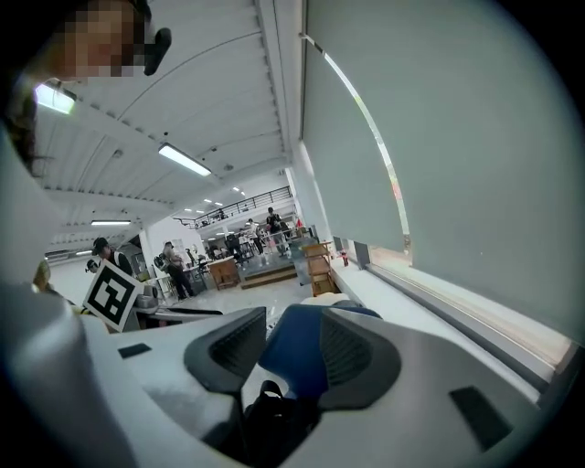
**0.5 m: is point x=335, y=151 farther than that from the camera? Answer yes or no.**
yes

**What is the distance between the camera and point x=319, y=255? Tell me briefly.**
The depth is 1.57 m.

**which is nearer, point x=374, y=161 or point x=331, y=281
Tell me briefly.**
Should be point x=374, y=161.

**Between point x=356, y=201 and point x=222, y=260, how much farther out is the latter? Tell me briefly.**
By about 2.27 m.

**Could you tell me how far apart point x=222, y=260 and point x=281, y=269 really are? Tell me briefly.**
1.55 m or so.

**Can you tell how far point x=281, y=269 is from the camera? Tell me briefly.**
It's about 3.25 m away.

